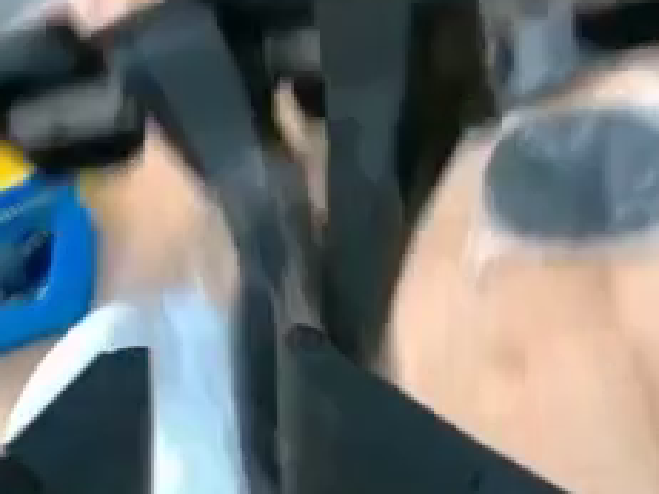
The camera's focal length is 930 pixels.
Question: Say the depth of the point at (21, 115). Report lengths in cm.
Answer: Its depth is about 24.1 centimeters.

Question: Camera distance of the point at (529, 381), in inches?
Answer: Close to 18.7 inches.

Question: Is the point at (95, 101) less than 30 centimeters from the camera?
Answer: yes

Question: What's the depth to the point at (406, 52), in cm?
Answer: I'd say 19.4 centimeters.

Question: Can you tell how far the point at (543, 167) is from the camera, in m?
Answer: 0.522 meters from the camera.

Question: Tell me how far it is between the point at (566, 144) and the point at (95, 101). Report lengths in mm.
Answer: I get 336 millimeters.

